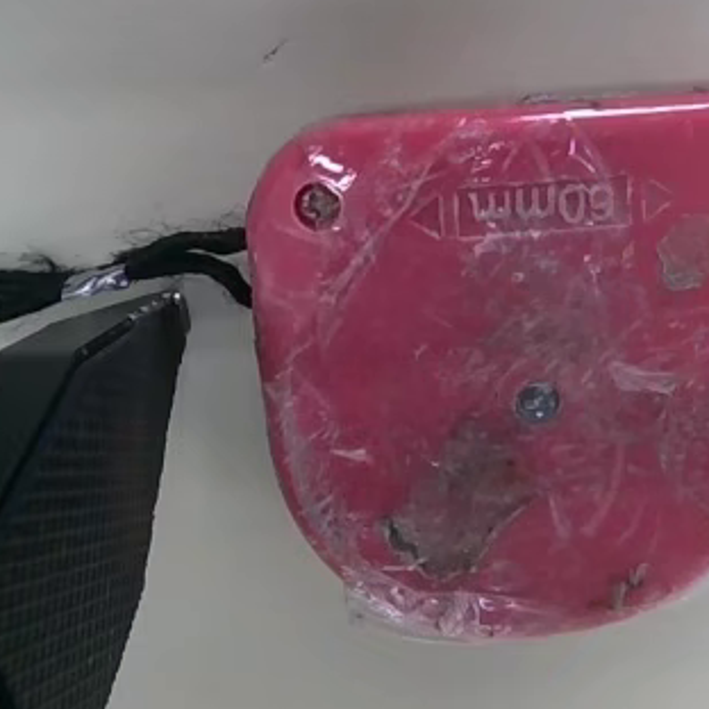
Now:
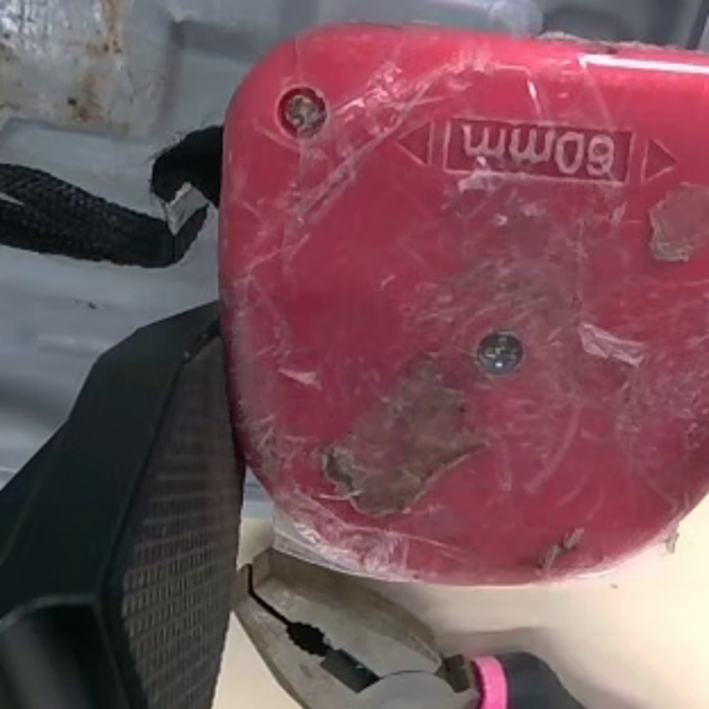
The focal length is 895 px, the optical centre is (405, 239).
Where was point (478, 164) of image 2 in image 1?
moved
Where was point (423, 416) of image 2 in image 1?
moved
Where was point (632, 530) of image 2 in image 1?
moved
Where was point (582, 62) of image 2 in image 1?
moved
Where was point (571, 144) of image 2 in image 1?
moved
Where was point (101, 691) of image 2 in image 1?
on the gripper
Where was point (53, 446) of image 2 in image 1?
on the gripper
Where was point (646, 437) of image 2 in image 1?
moved
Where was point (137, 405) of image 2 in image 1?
on the gripper
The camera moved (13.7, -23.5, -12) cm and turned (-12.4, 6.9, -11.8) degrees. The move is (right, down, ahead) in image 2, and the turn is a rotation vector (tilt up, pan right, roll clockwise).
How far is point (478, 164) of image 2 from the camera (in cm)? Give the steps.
Same point in image 1: it moved, so can't triangulate
Depth ~ 8.4 cm
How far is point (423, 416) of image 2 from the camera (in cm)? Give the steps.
Same point in image 1: it moved, so can't triangulate
Depth ~ 9.1 cm
